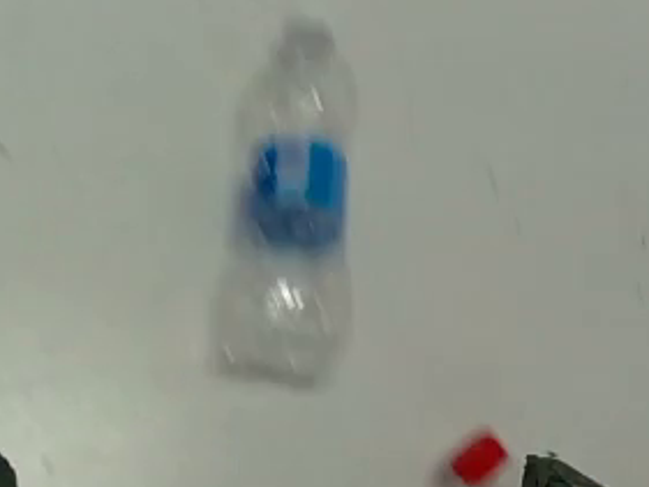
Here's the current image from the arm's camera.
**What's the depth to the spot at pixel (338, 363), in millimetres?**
530 millimetres

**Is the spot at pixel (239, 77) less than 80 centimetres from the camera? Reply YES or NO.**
YES

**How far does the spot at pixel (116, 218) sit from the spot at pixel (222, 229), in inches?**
2.4 inches

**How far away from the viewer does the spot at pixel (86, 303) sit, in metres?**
0.486 metres

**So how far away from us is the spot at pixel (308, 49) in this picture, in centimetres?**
60.7 centimetres

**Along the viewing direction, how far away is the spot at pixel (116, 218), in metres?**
0.512 metres

